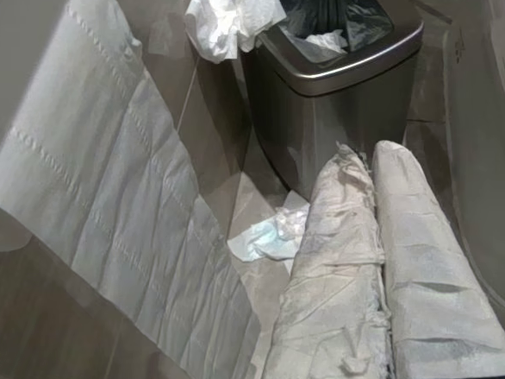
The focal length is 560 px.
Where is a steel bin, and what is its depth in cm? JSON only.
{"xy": [327, 92], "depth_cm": 62.0}
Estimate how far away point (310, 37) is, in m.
0.789
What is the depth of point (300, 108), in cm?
64.6
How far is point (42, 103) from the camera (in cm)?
19.0
